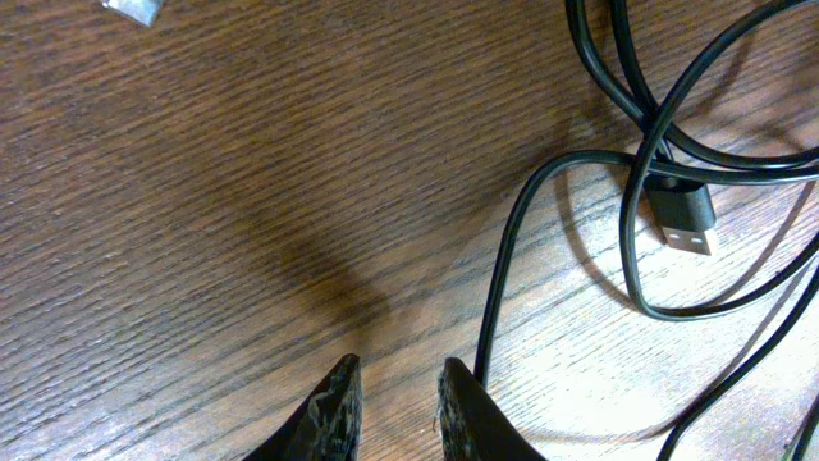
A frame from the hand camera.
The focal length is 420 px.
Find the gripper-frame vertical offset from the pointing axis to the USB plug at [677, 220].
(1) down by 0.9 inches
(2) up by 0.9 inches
2
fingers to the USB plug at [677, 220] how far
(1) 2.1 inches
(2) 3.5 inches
2
